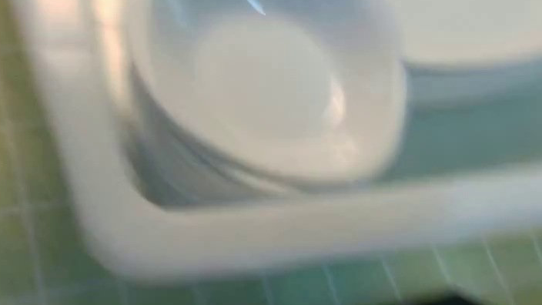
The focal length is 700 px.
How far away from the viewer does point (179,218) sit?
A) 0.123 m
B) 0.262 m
B
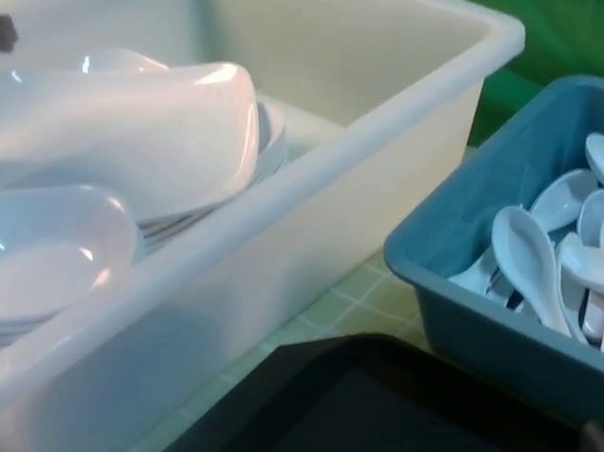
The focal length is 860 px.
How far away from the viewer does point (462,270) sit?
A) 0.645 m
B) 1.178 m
A
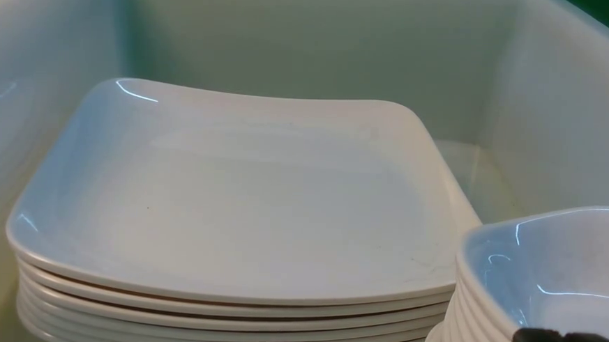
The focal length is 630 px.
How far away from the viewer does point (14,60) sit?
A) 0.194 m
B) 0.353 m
B
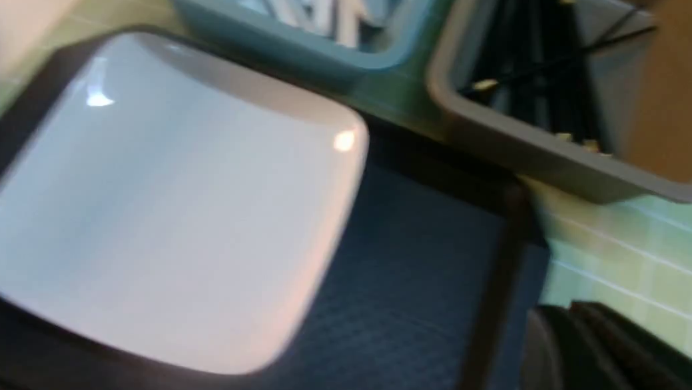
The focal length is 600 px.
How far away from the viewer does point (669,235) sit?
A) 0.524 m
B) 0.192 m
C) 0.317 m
A
